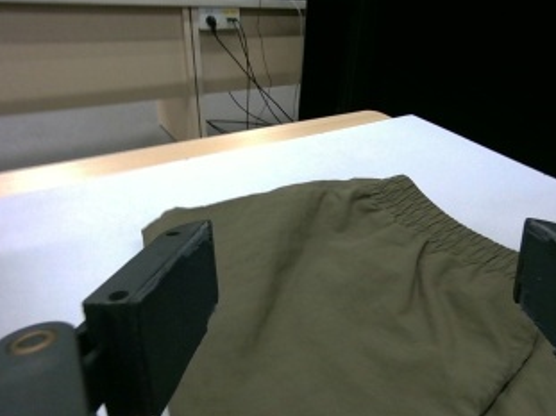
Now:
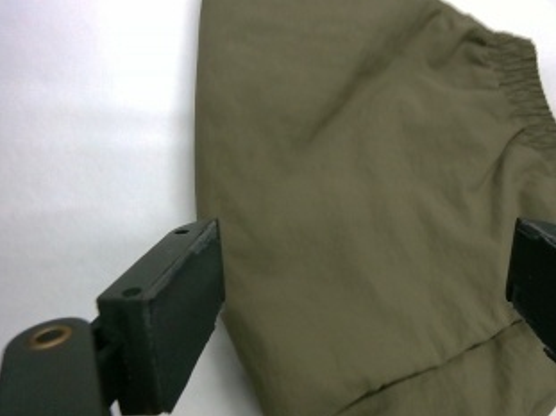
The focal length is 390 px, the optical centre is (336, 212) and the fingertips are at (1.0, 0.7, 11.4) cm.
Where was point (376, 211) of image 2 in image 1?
[328, 372]
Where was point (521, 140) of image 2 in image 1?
[428, 250]
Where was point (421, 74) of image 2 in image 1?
[331, 241]
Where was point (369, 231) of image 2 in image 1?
[327, 392]
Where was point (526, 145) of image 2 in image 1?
[434, 252]
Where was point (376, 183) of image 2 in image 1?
[321, 348]
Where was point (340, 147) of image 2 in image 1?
[283, 334]
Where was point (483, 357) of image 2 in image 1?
out of view
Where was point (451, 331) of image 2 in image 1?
out of view
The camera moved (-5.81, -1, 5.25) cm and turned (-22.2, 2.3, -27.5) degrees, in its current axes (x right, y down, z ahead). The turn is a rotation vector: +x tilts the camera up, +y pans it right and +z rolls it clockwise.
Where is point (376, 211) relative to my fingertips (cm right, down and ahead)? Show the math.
Same point in image 1: (328, 372)
Lens distortion: small
Without the rotation = (328, 372) rotated by (22.2, -2.3, 27.5) degrees = (280, 195)
Parallax in x = 280 − 376 = -96 px
Pixels from centre = 280 − 336 = -56 px
Depth = (focal length × move right − pixels from centre × move ahead) / parallax = (390 × (-5.81) − (-56) × 5.25) / (-96) = (-2265.9 − (-294)) / (-96) = -1971.9 / (-96) = 20.5 cm
Right of the camera = (x − centre x) × depth / focal length = (376 − 336) × 20.5 / 390 = 2.1 cm
Down from the camera = (y − centre y) × depth / focal length = (211 − 212) × 20.5 / 390 = -0.1 cm
From the fingertips = (right, down, depth) − fingertips = (2.1, -0.1, 20.5) − (1.0, 0.7, 11.4) = (1.1, -0.8, 9.1) cm
If I closed now, would that point be between the fingertips? no
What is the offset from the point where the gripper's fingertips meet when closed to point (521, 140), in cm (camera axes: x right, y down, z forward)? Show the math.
Same point in image 1: (428, 250)
Lens distortion: small
Without the rotation = (428, 250) rotated by (22.2, -2.3, 27.5) degrees = (421, 138)
Parallax in x = 421 − 521 = -100 px
Pixels from centre = 421 − 336 = 85 px
Depth = (focal length × move right − pixels from centre × move ahead) / parallax = (390 × (-5.81) − 85 × 5.25) / (-100) = (-2265.9 − 446.25) / (-100) = -2712.15 / (-100) = 27.1 cm
Right of the camera = (x − centre x) × depth / focal length = (521 − 336) × 27.1 / 390 = 12.9 cm
Down from the camera = (y − centre y) × depth / focal length = (140 − 212) × 27.1 / 390 = -5.0 cm
From the fingertips = (right, down, depth) − fingertips = (12.9, -5.0, 27.1) − (1.0, 0.7, 11.4) = (11.9, -5.7, 15.7) cm
If I closed now, would that point be between the fingertips? no
